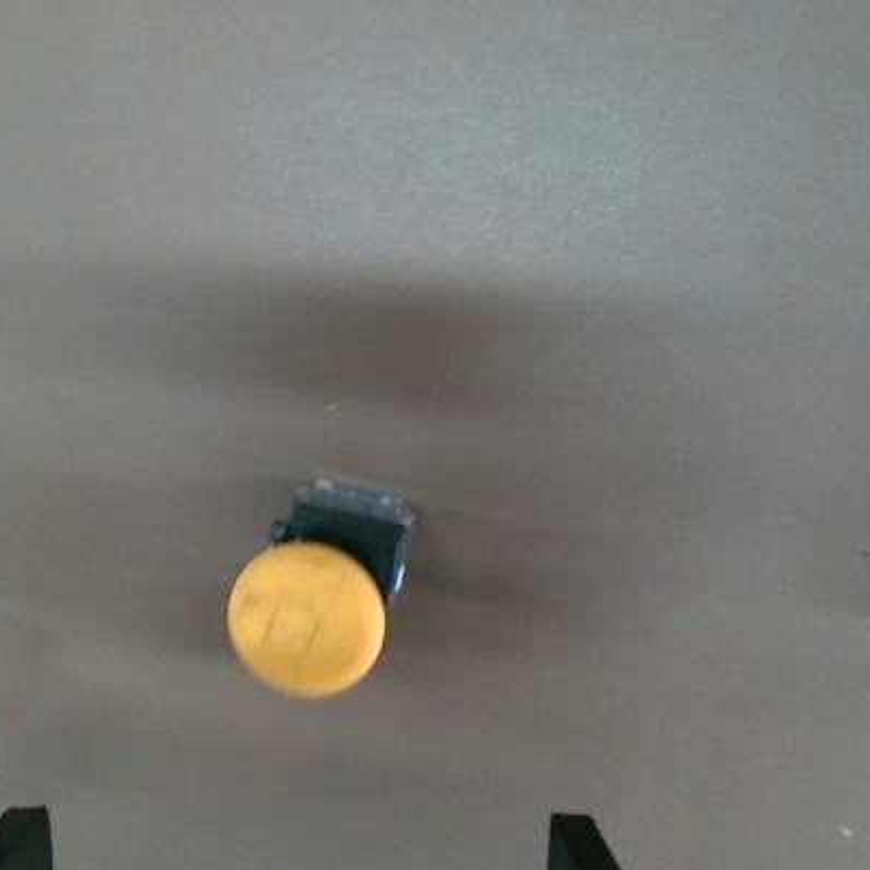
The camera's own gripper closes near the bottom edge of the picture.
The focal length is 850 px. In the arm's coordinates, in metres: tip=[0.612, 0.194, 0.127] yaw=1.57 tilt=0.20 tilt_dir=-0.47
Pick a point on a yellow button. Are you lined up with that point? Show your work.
Yellow button: pixel (307, 621)
Where the gripper would land: (362, 594)
Offset right in the picture ≈ -0.006 m
Offset up in the picture ≈ 0.023 m (measured parallel to the ground, though from here the point appears below the landing spot)
Picture right, in the arm's axes = (cos(yaw), sin(yaw)) = (cos(1.57), sin(1.57)) = (0.001, 1.000)
Picture up, in the arm's axes = (-sin(yaw), cos(yaw)) = (-1.000, 0.001)
Move = offset right × picture right + offset up × picture up = -0.006 × (0.001, 1.000) + 0.023 × (-1.000, 0.001) = (-0.023, -0.006) m
New position = tip + move = (0.612, 0.194) + (-0.023, -0.006) = (0.589, 0.188) m
Distance to move = √((-0.023)² + (-0.006)²) = 0.024 m
Lined up (within 0.02 m)? 0.024 ≥ 0.02, so no
